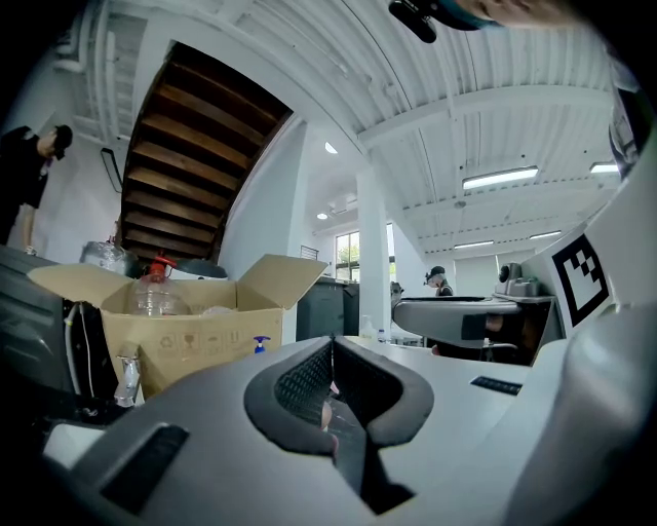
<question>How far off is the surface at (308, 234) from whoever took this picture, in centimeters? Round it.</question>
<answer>Roughly 415 centimeters.</answer>
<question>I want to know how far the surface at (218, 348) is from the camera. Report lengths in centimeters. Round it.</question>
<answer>Maybe 33 centimeters.</answer>
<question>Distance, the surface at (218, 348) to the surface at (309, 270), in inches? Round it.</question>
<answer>I'd say 17 inches.</answer>
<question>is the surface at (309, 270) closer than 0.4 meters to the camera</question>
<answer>Nope.</answer>
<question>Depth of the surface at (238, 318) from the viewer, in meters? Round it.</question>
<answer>The camera is 0.38 meters from the surface at (238, 318).</answer>
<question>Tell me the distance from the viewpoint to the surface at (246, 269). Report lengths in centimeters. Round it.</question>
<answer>117 centimeters, roughly.</answer>
